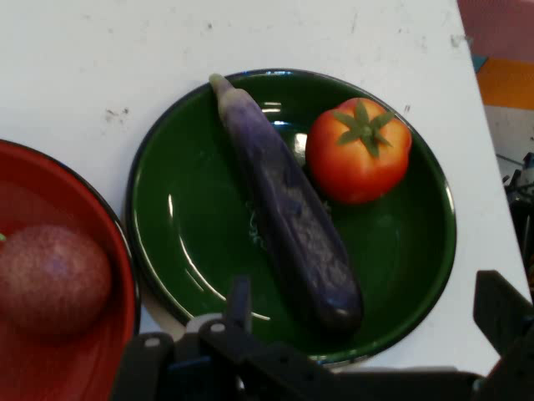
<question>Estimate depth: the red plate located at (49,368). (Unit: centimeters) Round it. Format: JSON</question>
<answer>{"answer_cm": 30}</answer>
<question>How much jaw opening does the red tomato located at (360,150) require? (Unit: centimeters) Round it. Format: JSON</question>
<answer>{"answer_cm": 7}</answer>
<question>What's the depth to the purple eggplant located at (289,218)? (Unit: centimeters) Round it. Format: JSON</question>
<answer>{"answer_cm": 33}</answer>
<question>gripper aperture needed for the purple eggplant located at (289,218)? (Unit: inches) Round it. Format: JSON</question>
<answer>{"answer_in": 2}</answer>
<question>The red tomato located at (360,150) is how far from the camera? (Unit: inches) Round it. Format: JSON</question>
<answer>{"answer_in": 13}</answer>
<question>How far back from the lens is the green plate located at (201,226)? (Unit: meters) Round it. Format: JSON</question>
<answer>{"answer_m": 0.36}</answer>
